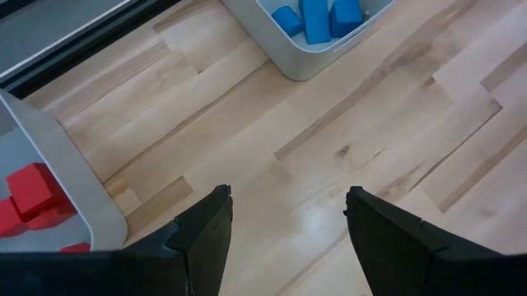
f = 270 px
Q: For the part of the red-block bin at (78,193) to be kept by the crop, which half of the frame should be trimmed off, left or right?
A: right
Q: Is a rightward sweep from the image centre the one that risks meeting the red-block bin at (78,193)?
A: no
